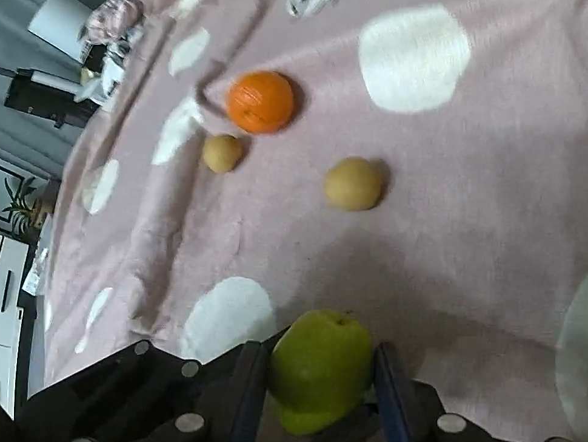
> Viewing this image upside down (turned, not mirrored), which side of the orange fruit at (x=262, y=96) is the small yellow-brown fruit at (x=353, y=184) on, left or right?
left
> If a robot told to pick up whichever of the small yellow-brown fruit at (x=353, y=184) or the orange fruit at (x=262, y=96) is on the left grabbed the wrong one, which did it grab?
the small yellow-brown fruit
